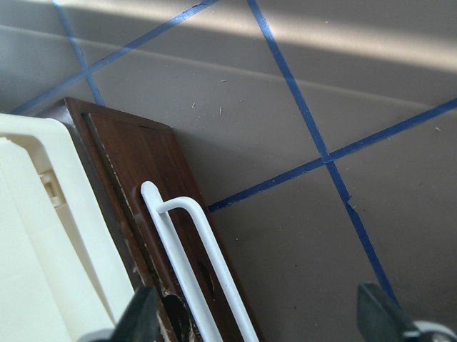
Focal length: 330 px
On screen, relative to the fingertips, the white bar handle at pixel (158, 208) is higher.
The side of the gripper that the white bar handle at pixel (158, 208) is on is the left.
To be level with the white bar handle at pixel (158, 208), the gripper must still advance 4 inches.
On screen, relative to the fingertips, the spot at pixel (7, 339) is lower.
